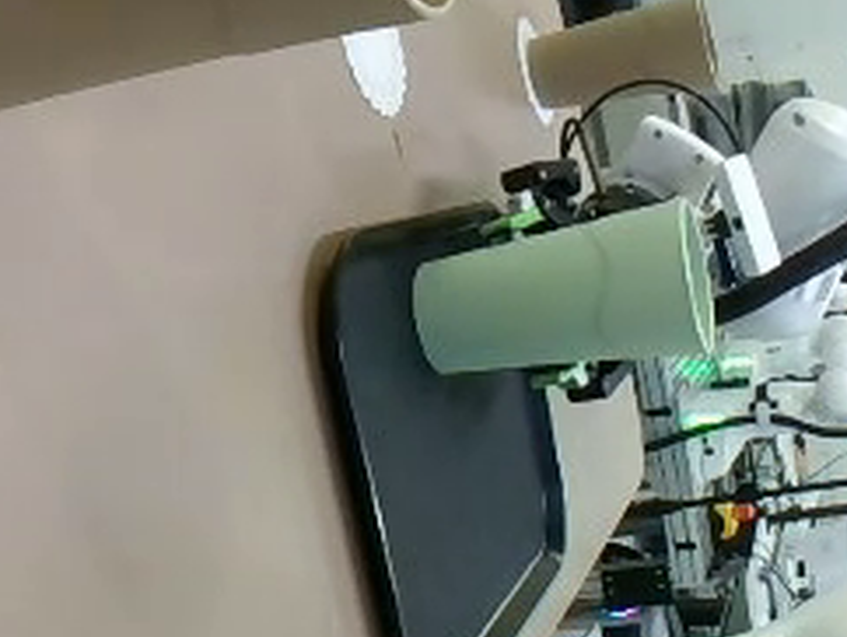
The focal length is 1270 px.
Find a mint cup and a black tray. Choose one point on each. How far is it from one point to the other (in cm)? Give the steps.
Mint cup: at (610, 288), depth ~ 66.0 cm
Black tray: at (449, 456), depth ~ 73.1 cm
Difference in the image plane ~ 12.2 cm
Depth difference = 73.1 - 66.0 = 7.1 cm
Distance = sqrt(difference in the image plane**2 + depth difference**2) = sqrt(12.2**2 + 7.1**2) = 14.1 cm
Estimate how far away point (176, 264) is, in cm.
47.8
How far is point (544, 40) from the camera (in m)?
1.062
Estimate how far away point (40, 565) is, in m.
0.378
